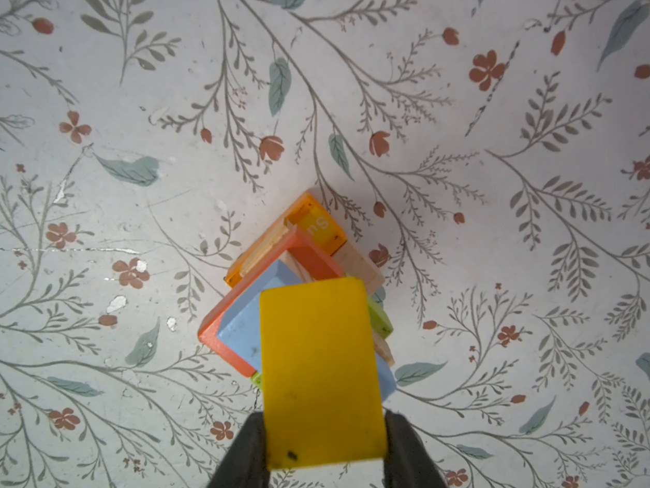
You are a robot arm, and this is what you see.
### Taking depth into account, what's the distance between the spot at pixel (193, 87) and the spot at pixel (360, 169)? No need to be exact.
I'd say 0.09 metres.

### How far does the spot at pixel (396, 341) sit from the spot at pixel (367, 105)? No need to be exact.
Approximately 0.13 metres.

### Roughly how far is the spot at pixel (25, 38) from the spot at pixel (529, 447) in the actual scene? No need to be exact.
About 0.36 metres apart.

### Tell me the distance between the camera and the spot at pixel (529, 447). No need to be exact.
It's 0.24 metres away.

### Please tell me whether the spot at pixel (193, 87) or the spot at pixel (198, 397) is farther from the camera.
The spot at pixel (198, 397) is deeper.

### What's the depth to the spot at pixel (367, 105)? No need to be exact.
The camera is 0.17 metres from the spot at pixel (367, 105).

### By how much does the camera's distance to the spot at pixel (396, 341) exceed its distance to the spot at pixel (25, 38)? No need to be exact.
0.06 metres, approximately.

